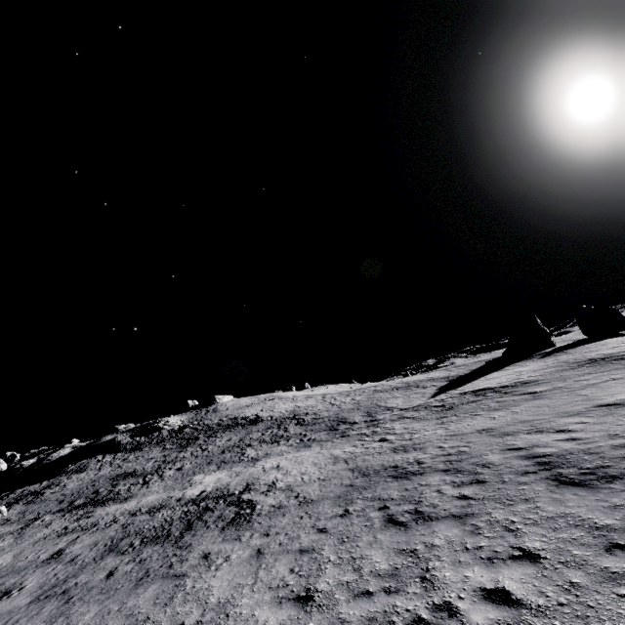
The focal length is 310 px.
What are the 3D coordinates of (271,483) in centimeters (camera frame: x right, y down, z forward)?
(-225, 951, 1734)

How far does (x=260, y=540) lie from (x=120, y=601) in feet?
13.1

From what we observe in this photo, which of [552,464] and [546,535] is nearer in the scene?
[546,535]

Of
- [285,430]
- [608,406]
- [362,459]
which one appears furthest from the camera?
[285,430]

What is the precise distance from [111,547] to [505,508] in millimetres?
16940

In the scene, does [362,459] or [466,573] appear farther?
[362,459]

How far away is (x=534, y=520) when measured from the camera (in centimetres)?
624

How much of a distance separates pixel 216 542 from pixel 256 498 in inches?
171

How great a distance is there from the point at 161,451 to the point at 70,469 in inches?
665

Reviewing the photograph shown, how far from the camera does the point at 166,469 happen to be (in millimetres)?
32656

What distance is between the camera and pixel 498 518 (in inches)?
266

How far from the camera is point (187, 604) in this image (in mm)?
7375

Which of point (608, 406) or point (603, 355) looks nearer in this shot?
point (608, 406)

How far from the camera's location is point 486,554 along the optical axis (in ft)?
18.5

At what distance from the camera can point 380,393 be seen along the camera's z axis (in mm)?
46250

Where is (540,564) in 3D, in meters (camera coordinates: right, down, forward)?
(3.61, 3.99, 4.94)

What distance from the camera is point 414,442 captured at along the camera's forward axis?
672 inches

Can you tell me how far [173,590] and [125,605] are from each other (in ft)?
4.45

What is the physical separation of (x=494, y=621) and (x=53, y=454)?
78885 millimetres

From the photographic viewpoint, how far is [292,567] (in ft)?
24.8

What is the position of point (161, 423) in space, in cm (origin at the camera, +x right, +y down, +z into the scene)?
(-2837, 2084, 5875)

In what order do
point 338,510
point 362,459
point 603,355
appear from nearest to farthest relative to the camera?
point 338,510, point 362,459, point 603,355

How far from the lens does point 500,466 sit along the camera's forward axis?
32.1 ft
